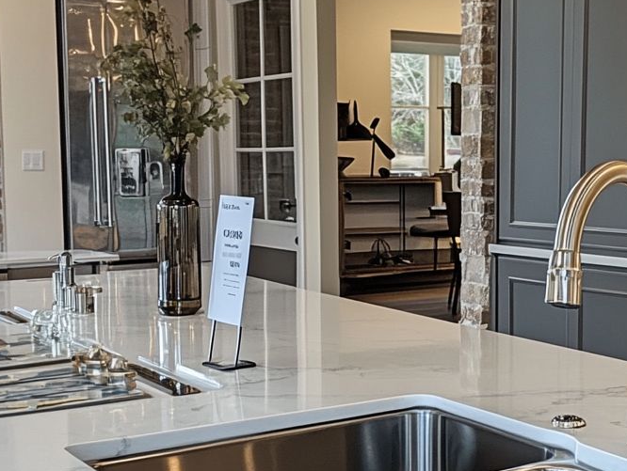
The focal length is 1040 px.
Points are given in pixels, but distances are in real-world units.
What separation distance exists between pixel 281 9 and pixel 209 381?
428cm

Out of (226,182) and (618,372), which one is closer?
(618,372)

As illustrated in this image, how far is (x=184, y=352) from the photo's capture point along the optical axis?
2035mm

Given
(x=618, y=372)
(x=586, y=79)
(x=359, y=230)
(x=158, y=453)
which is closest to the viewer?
(x=158, y=453)

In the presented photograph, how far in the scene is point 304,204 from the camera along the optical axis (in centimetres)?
553

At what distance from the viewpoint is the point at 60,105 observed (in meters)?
6.22

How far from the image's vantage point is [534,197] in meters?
3.89

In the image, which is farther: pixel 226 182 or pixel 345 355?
pixel 226 182

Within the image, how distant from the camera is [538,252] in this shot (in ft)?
12.6

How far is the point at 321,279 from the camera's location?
17.8 feet

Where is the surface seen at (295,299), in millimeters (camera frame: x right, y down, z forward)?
(-48, 171, 2801)

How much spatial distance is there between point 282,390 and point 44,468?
485 mm

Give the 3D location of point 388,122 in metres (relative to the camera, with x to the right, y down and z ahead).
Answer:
(0.69, -1.04, 9.60)

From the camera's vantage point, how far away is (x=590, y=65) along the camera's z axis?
3.61 metres

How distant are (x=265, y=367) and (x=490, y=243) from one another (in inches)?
95.5

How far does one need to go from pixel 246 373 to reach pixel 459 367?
38 centimetres

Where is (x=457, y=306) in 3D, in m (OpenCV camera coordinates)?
(1.05, 0.52, 7.55)

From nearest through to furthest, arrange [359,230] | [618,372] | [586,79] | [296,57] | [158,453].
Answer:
[158,453] → [618,372] → [586,79] → [296,57] → [359,230]

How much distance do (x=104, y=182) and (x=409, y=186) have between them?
3.84 meters

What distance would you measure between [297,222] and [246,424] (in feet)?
13.5

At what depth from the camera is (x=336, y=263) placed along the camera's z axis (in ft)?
17.8

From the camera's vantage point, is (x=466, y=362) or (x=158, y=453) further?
(x=466, y=362)

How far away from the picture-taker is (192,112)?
8.06 ft
